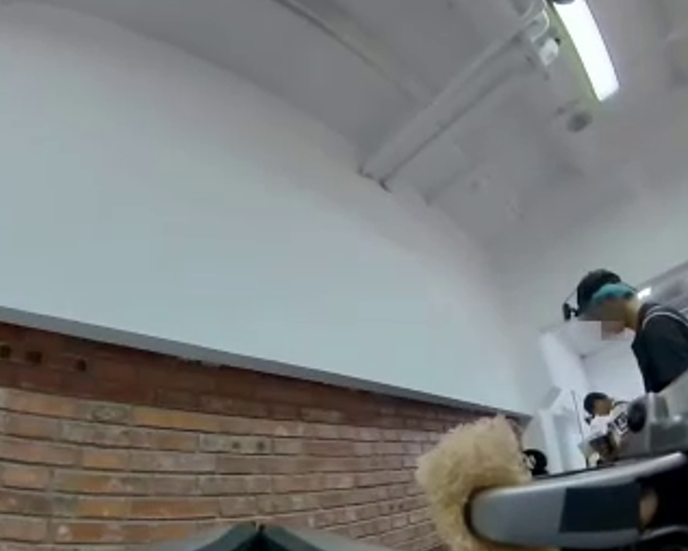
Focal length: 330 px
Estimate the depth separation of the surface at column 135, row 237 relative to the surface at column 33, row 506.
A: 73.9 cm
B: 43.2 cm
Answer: B
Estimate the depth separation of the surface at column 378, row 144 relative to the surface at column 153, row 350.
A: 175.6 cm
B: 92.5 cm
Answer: A
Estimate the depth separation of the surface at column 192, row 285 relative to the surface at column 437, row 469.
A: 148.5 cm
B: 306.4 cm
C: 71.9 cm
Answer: C
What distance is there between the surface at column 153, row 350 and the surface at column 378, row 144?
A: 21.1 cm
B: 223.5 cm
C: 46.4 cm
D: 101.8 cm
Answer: B
